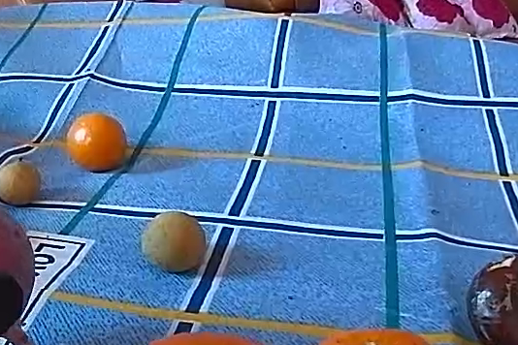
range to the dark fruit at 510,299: 0.192m
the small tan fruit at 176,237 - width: 0.028m
